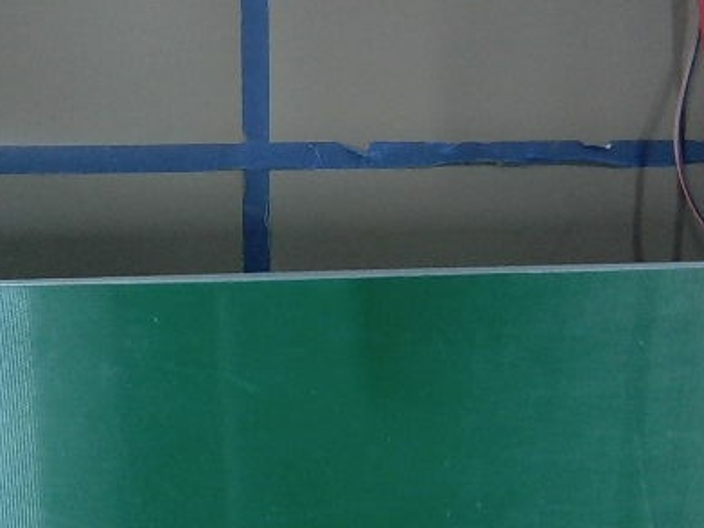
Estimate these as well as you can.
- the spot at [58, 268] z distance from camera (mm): 303
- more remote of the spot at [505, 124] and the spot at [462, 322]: spot at [505, 124]
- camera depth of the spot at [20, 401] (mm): 237
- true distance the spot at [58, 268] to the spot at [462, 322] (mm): 152
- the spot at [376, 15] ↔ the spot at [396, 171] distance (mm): 56
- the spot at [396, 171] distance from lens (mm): 314
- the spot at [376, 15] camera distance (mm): 311
